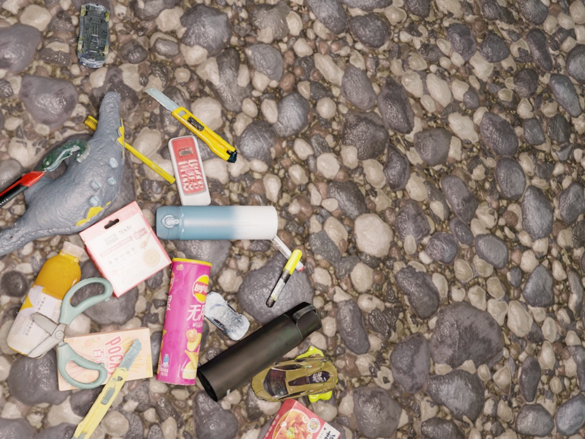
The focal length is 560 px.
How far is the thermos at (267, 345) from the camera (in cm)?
100.7
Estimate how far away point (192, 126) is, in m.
1.041
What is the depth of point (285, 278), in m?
1.057
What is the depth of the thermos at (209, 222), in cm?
100.5
